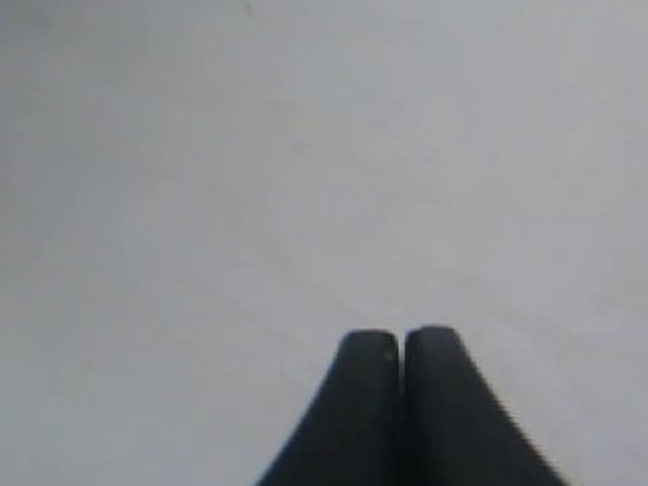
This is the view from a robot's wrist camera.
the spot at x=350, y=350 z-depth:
0.11m.
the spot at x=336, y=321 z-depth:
0.23m.
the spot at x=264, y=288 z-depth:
0.23m.
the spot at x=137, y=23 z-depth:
0.24m.
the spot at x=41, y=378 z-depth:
0.26m.
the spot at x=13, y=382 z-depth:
0.26m.
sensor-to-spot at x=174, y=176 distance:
0.24m.
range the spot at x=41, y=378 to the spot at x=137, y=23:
0.09m.
